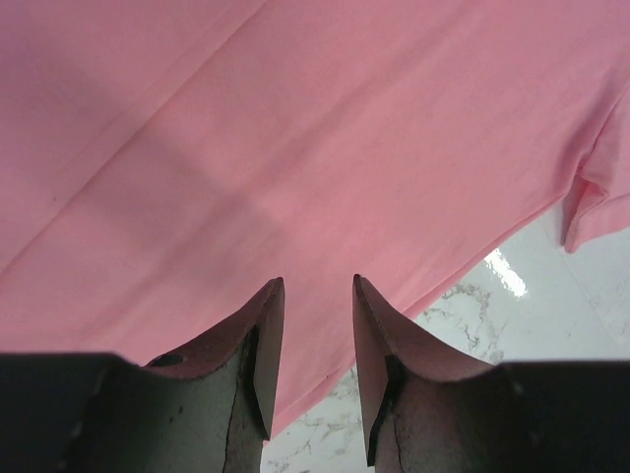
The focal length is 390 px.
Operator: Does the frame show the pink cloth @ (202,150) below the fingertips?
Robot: No.
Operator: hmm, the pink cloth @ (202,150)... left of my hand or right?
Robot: Left.
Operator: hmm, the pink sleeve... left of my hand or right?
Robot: Right.
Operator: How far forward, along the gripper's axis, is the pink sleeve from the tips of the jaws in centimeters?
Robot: 8.8 centimetres.
